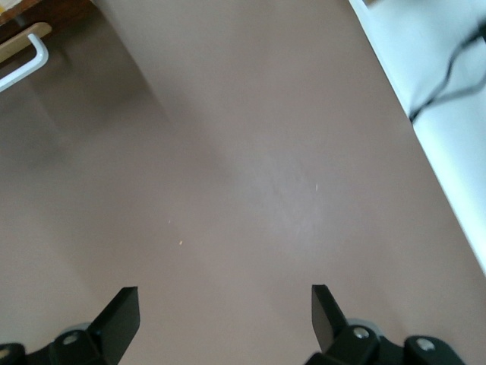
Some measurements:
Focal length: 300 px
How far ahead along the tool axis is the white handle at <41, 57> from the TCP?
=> about 9.0 in
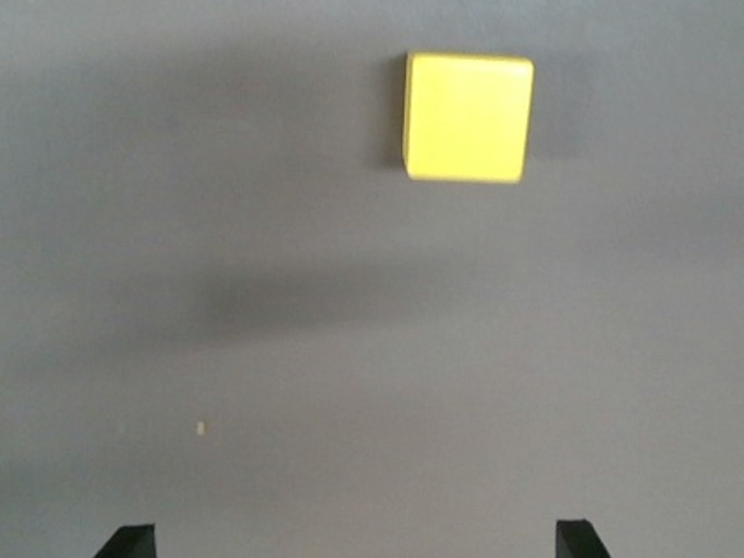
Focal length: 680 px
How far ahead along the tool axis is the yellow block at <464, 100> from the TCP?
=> about 5.0 in
